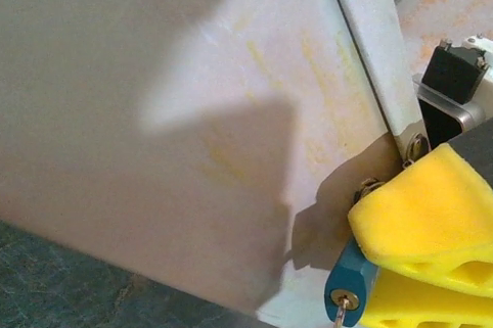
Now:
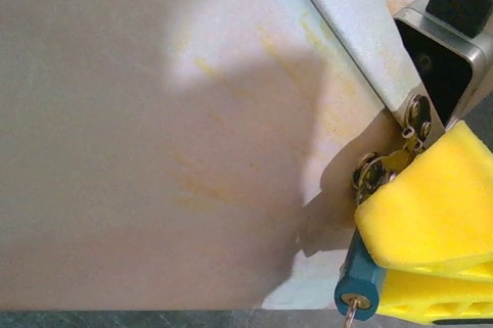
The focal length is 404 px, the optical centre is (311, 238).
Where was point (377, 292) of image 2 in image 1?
moved
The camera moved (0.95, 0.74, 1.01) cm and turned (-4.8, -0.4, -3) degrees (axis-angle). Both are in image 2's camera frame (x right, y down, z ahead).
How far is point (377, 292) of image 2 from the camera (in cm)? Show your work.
In image 1: it moved, so can't triangulate
Estimated depth: about 10.1 cm
